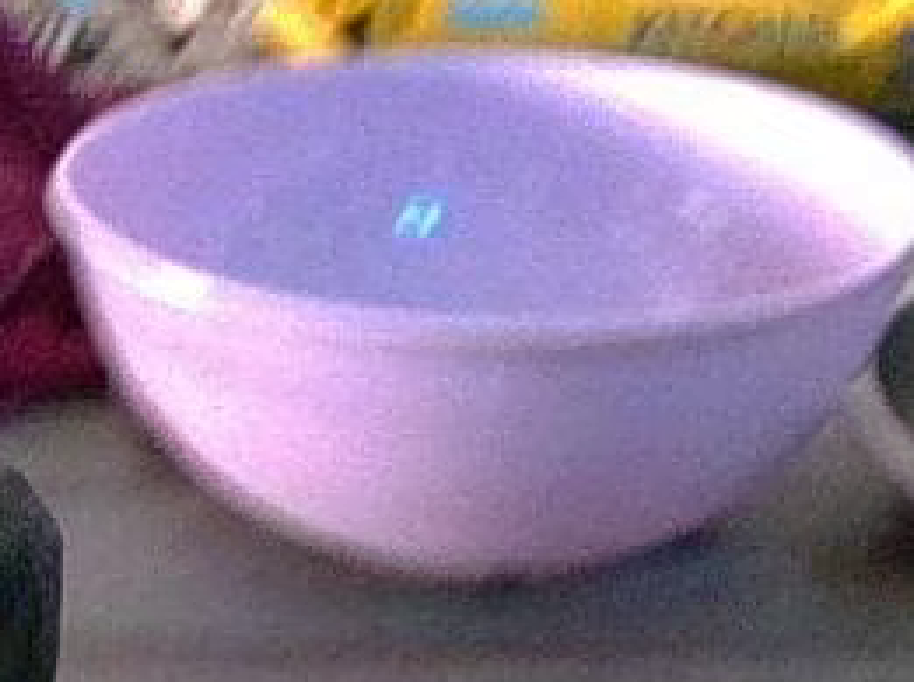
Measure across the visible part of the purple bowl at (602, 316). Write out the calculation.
Real size ≈ 11.7 cm
Edges: (89, 316), (891, 316)
Size in pixels = 891 - 89 = 802 px
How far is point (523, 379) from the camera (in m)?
0.182
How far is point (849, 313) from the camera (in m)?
0.195
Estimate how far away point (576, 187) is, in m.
0.281
